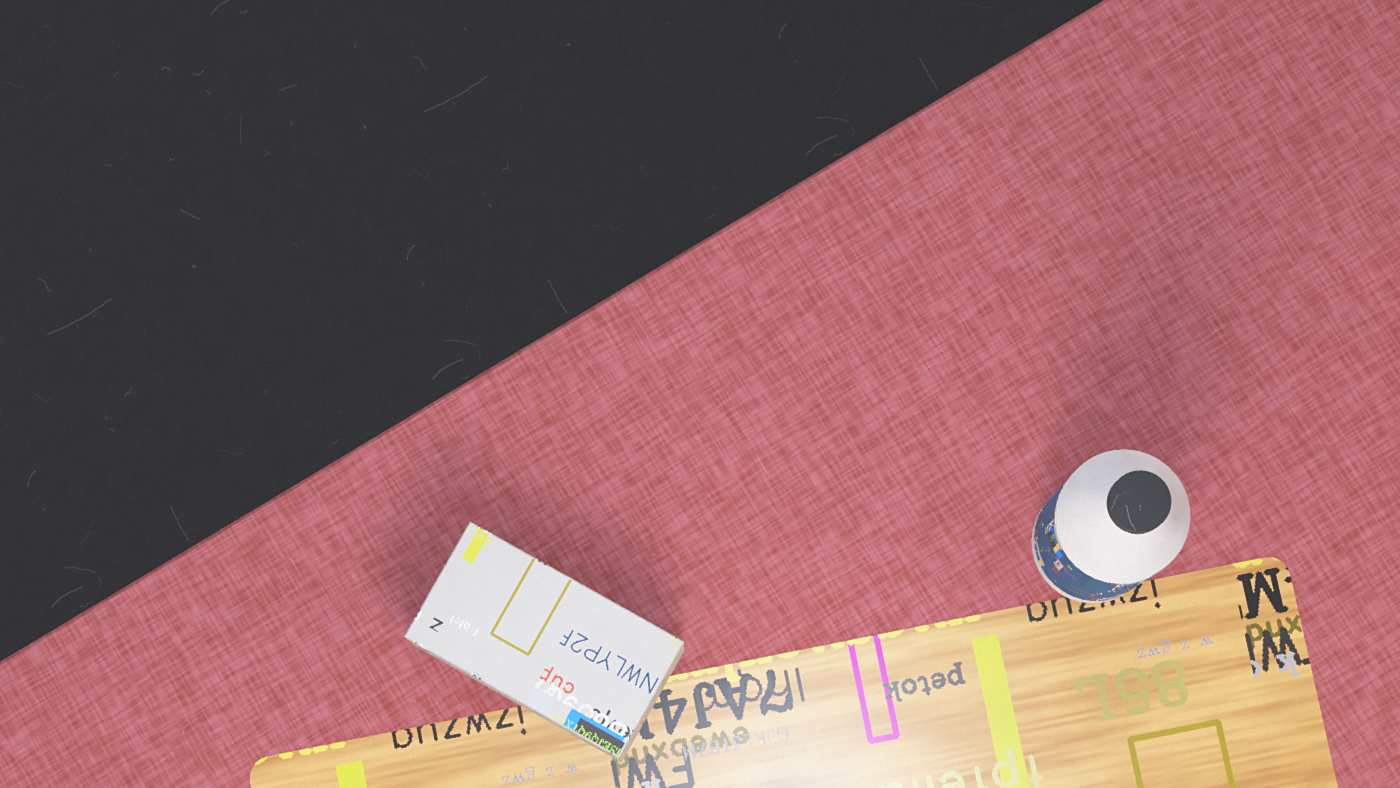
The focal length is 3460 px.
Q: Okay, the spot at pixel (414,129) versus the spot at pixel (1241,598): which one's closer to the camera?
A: the spot at pixel (1241,598)
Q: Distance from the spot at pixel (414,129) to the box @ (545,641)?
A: about 4 feet
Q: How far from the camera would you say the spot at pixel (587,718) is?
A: about 6 feet
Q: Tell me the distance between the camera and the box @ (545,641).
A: about 6 feet
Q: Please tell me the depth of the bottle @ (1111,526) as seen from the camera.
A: about 6 feet
